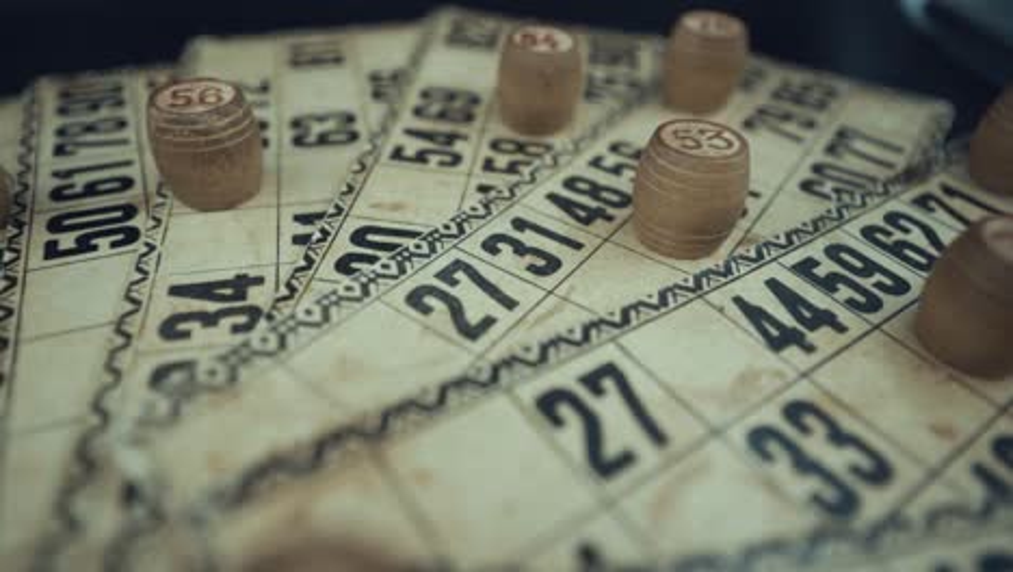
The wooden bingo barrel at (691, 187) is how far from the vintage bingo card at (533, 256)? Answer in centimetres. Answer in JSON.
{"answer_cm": 3.3}
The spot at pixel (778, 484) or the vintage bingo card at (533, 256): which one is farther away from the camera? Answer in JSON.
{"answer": "vintage bingo card at (533, 256)"}
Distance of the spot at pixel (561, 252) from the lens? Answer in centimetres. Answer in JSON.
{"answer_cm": 20.8}
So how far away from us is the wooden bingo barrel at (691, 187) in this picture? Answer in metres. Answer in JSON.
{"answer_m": 0.198}
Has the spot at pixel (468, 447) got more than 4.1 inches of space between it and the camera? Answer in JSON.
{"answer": true}
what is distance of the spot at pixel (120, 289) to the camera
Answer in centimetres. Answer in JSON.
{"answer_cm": 19.6}
